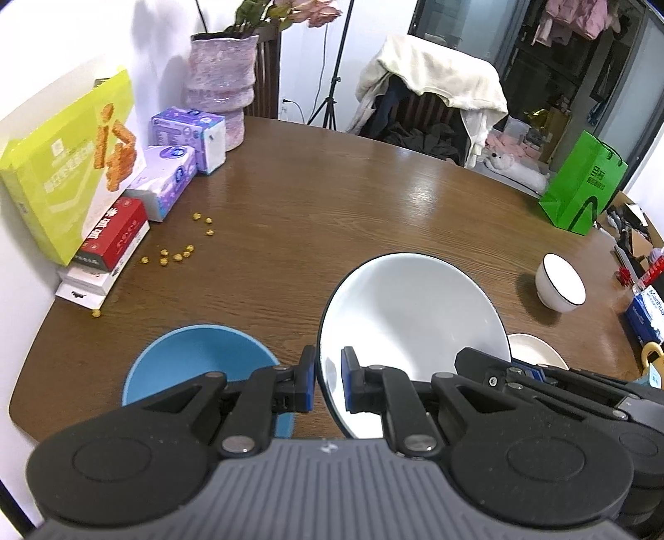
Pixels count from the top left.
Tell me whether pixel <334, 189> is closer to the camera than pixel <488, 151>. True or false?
True
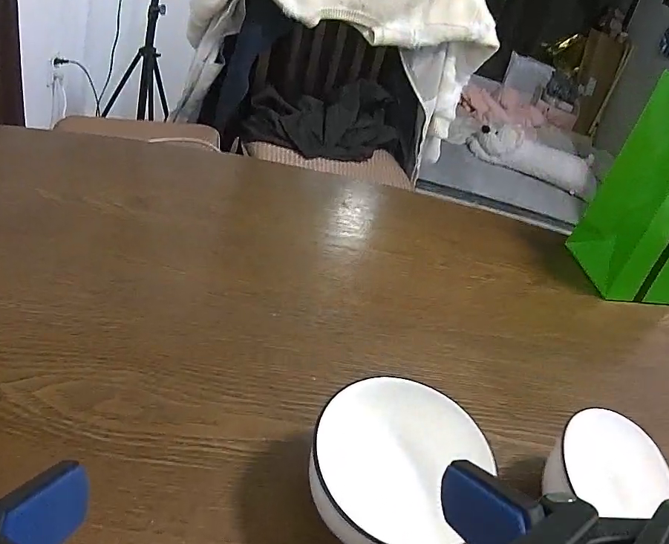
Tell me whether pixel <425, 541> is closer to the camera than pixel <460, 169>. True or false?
True
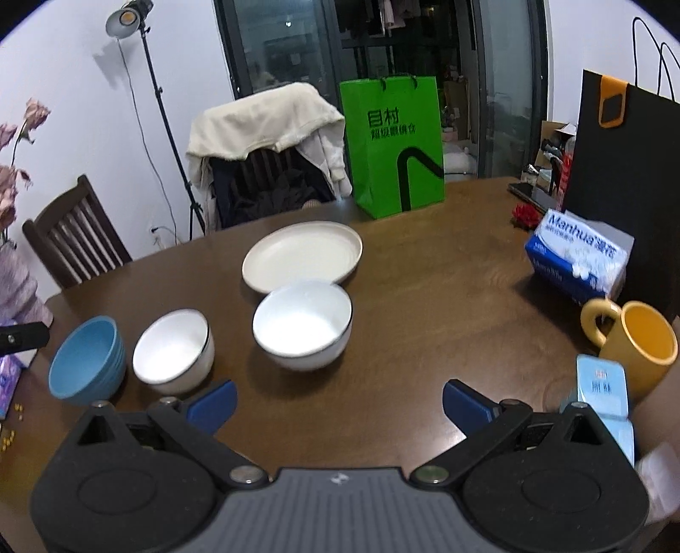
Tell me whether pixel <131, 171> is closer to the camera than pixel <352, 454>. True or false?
False
